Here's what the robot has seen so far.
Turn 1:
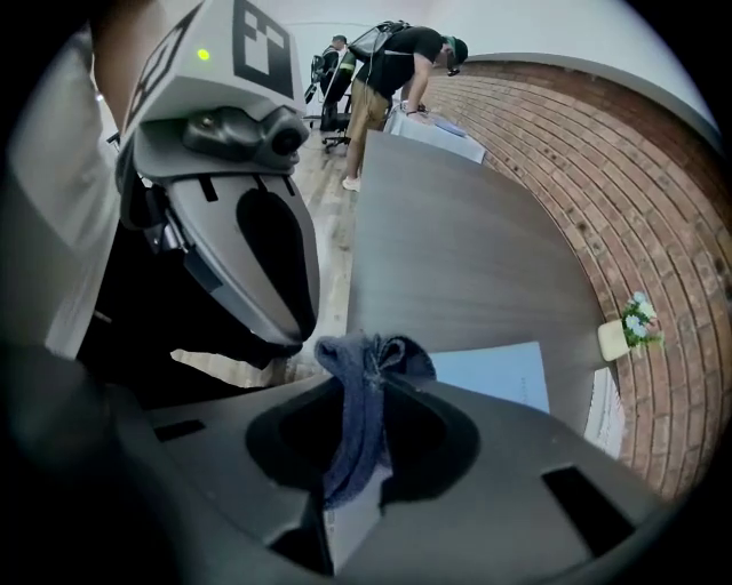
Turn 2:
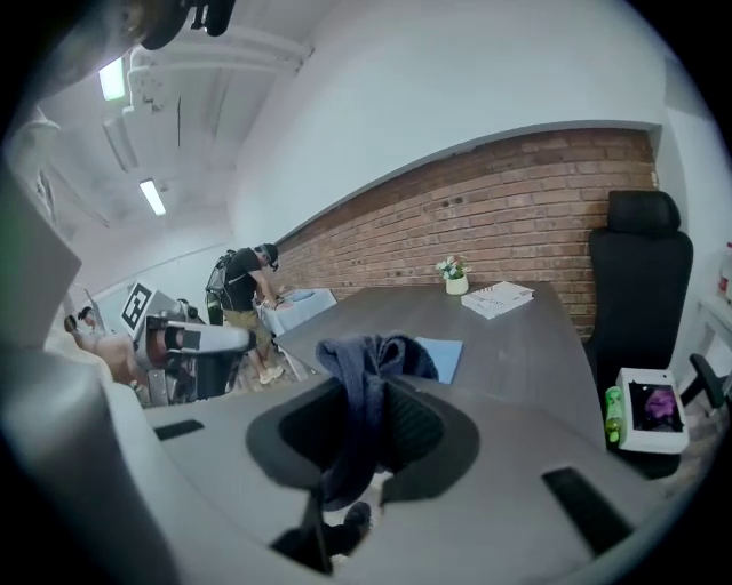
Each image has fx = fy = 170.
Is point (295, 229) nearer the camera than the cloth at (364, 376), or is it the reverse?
It's the cloth at (364, 376).
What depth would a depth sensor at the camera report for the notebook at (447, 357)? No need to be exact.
Approximately 423 mm.
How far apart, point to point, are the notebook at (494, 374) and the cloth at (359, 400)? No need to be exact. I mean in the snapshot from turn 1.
approx 165 mm
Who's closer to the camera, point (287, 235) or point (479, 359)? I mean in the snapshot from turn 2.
Pretty sure it's point (479, 359).
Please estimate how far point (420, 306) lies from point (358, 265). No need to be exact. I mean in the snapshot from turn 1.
Close to 84 mm.
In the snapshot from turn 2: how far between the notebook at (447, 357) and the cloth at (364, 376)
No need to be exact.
roughly 420 mm
